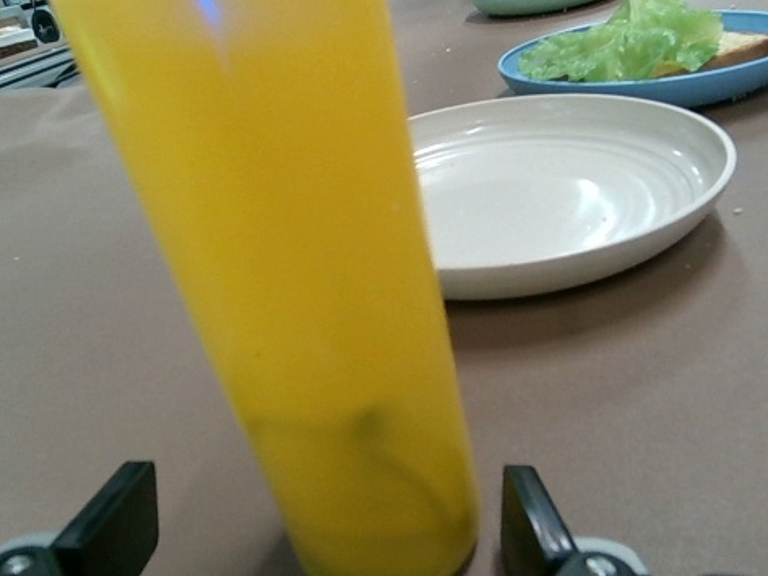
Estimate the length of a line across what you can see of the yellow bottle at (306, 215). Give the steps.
Actual size: about 4.1 cm
Edge pixels: (161, 243), (418, 195)
Size in the image = sqrt((418 - 161)^2 + (243 - 195)^2) = 261 px
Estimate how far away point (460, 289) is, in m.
0.217
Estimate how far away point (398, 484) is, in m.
0.121
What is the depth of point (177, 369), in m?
0.237
